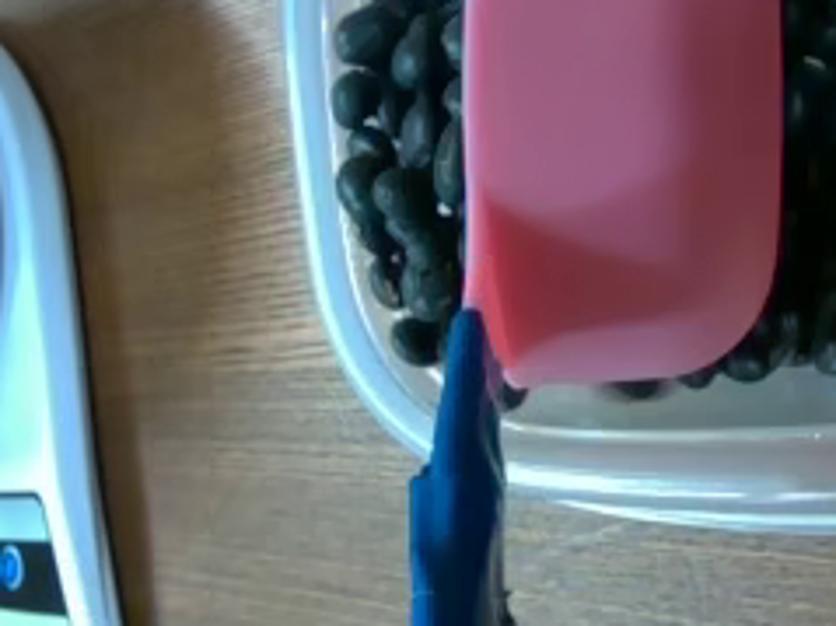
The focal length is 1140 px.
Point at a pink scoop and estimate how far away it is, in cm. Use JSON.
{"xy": [624, 85], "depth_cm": 12.3}
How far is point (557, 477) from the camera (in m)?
0.159
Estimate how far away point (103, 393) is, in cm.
34.9
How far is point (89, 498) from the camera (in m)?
0.336
